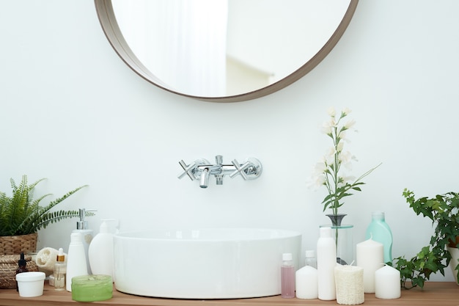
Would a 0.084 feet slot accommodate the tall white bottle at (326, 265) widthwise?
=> no
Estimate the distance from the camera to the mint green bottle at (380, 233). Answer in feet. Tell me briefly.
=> Roughly 7 feet.
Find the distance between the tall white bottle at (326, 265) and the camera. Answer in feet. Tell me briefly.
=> Approximately 7 feet.
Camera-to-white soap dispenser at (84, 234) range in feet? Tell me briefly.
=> 8 feet, roughly.
